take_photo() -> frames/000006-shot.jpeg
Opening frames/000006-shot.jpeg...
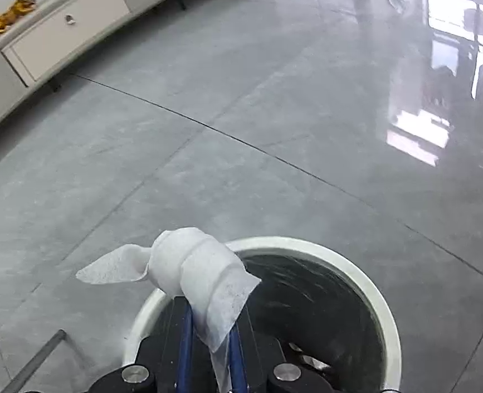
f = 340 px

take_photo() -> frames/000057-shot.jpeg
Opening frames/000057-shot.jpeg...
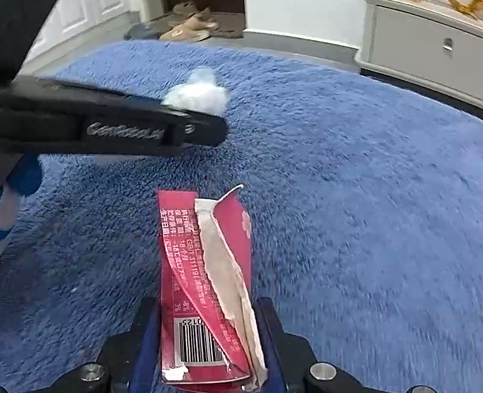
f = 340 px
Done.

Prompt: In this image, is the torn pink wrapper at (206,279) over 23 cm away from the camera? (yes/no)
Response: No.

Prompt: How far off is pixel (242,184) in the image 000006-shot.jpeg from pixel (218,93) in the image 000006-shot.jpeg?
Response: Around 38.8 cm.

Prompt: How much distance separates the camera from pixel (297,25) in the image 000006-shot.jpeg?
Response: Around 118.8 cm.

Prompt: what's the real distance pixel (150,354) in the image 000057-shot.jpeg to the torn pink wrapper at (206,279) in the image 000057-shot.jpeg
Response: Around 3.0 cm.

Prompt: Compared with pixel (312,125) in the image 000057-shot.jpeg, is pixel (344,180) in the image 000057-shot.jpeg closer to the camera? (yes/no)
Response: Yes.

